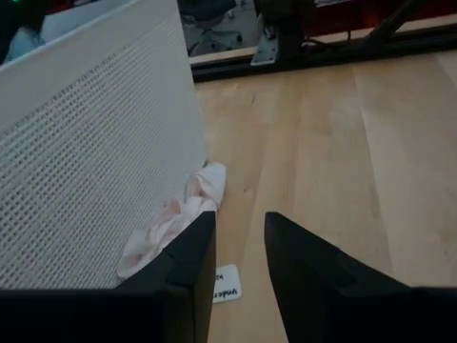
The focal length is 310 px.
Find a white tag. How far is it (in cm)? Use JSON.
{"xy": [227, 290], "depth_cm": 27.8}
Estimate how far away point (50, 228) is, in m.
0.178
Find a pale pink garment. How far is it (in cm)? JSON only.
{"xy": [150, 238], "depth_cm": 25.3}
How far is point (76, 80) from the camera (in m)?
0.194
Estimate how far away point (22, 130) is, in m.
0.160
